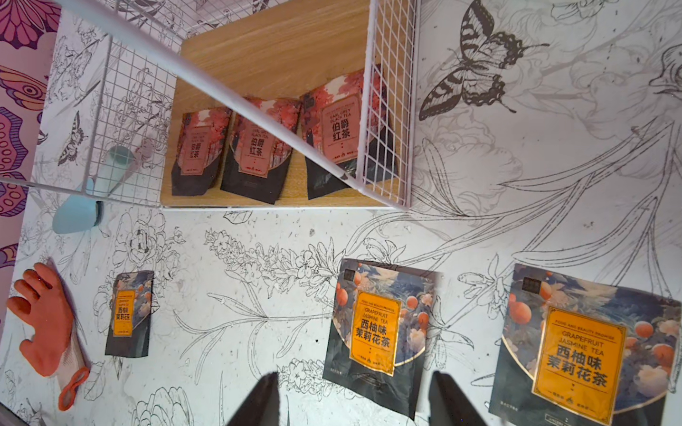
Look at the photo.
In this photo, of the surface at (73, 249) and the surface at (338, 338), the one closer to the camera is the surface at (338, 338).
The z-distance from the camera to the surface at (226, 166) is 327 millimetres.
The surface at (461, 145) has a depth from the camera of 229 millimetres.
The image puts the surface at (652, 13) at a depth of 183 millimetres.
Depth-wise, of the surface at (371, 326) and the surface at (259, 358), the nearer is the surface at (371, 326).
